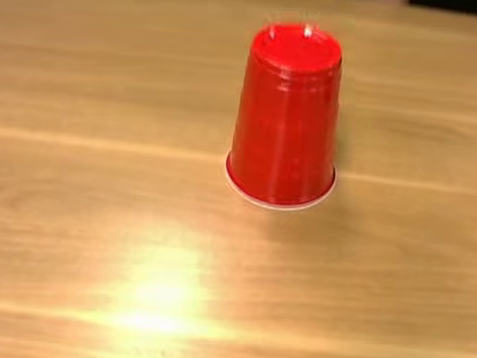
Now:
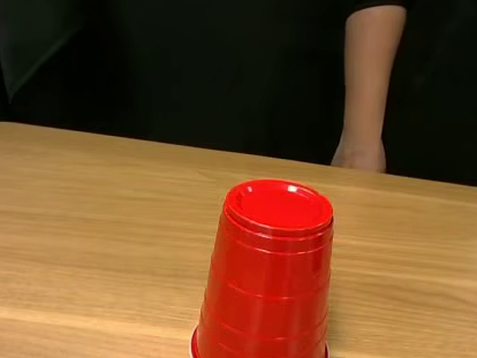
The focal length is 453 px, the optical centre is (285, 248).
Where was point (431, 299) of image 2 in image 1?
[429, 132]
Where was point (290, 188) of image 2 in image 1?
[306, 32]
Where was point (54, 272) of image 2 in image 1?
[105, 106]
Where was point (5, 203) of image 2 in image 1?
[45, 40]
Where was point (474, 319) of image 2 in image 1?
[463, 150]
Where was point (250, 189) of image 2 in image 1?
[272, 34]
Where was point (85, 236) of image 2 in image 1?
[124, 73]
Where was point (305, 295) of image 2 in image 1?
[317, 125]
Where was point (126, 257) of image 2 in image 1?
[163, 92]
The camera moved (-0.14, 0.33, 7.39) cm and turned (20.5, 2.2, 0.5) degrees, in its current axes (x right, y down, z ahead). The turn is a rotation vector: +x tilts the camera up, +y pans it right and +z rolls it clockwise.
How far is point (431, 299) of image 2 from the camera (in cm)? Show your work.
Match in image 1: (429, 132)
Lens distortion: small
Corrected for the turn = (429, 132) rotated by (-20.5, -2.2, -0.5) degrees = (406, 296)
Parallax in x = 406 - 431 = -25 px
Pixels from centre = 406 - 285 = 121 px
Depth = (focal length * move right - pixels from centre * move ahead) / parallax = (453 * (-0.14) - 121 * 7.39) / (-25) = (-63.42 - 894.19) / (-25) = -957.61 / (-25) = 38.3 cm
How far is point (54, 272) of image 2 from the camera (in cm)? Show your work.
Match in image 1: (105, 106)
Lens distortion: small
Corrected for the turn = (105, 106) rotated by (-20.5, -2.2, -0.5) degrees = (92, 273)
Parallax in x = 92 - 54 = 38 px
Pixels from centre = 92 - 285 = -193 px
Depth = (focal length * move right - pixels from centre * move ahead) / parallax = (453 * (-0.14) - (-193) * 7.39) / 38 = (-63.42 - (-1426.27)) / 38 = 1362.85 / 38 = 35.9 cm
